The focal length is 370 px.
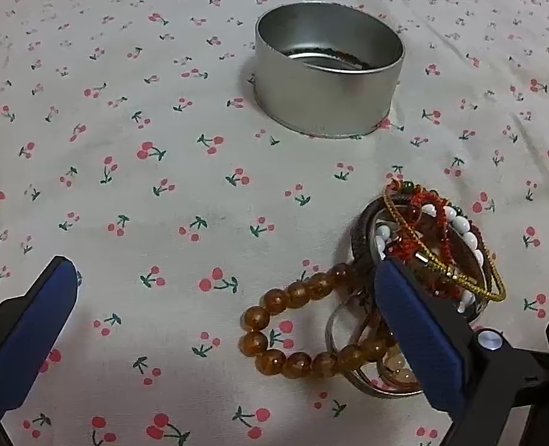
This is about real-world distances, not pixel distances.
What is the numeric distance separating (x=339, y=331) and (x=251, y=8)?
0.295m

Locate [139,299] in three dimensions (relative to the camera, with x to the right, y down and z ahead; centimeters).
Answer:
(-6.4, 3.9, 17.1)

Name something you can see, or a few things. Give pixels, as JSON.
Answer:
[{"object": "amber bead bracelet", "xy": [286, 331]}, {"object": "round metal tin", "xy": [328, 66]}]

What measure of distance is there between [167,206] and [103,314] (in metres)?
0.067

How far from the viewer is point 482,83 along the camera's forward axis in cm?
24.7

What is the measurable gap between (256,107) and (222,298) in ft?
0.431

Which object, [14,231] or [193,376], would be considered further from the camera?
[14,231]

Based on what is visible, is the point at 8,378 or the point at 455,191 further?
the point at 455,191

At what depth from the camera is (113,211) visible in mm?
191

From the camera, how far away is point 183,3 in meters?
0.300

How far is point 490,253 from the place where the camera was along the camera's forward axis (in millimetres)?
185

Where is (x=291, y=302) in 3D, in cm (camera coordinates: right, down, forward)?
(0.9, 3.8, 17.3)

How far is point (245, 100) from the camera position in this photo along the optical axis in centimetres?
24.1

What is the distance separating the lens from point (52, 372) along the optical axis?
0.143 metres

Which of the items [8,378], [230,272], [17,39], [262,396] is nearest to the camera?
[8,378]

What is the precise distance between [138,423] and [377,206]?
0.487 ft

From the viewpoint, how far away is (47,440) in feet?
0.398

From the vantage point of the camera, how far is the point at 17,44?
0.844 ft
